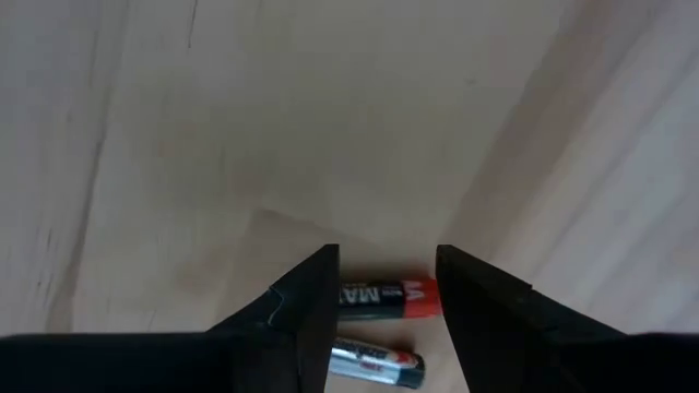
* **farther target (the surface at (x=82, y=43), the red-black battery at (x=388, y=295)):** The red-black battery at (x=388, y=295)
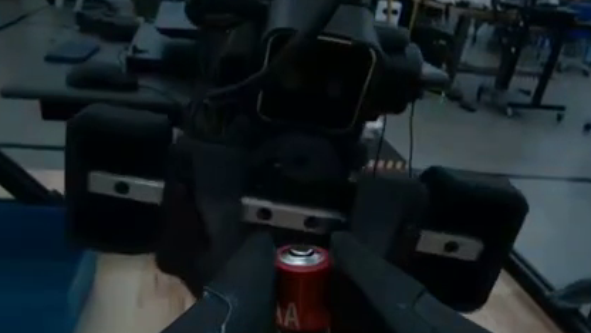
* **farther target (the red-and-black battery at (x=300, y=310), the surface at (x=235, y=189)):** The surface at (x=235, y=189)
